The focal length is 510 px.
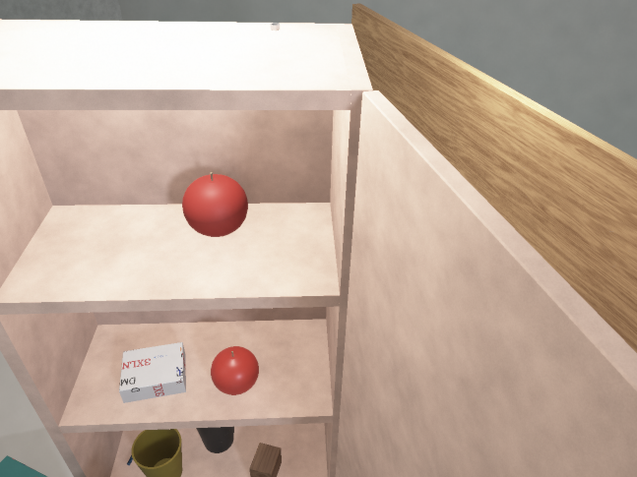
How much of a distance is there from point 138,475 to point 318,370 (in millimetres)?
379

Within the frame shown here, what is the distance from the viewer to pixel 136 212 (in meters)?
0.66

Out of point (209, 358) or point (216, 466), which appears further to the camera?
point (216, 466)

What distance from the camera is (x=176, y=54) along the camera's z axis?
0.46 m

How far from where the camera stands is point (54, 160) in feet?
2.07

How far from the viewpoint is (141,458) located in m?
0.83

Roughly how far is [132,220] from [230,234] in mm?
130

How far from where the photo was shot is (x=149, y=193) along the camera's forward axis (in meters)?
0.67

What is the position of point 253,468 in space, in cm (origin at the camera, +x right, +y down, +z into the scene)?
(-10.4, 37.0, 82.2)

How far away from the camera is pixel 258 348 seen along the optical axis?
2.568 ft

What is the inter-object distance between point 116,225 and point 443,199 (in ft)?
1.53

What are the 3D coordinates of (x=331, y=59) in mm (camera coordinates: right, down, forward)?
(12, -162, 460)

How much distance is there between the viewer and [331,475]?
2.615 ft

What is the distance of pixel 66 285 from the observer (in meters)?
0.56

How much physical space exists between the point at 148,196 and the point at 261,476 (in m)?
0.49

